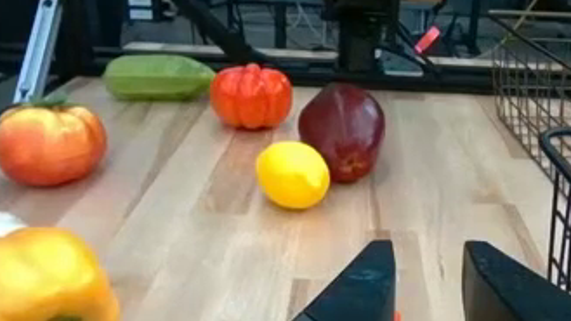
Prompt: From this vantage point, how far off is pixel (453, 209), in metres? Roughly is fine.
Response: about 0.45 metres

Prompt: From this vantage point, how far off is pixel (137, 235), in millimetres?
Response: about 427 millimetres

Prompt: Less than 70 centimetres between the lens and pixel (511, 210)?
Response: yes

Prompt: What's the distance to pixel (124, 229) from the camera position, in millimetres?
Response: about 435 millimetres

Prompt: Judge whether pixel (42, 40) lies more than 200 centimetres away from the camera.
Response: no

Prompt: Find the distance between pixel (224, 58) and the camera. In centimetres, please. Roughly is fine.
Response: about 79 centimetres

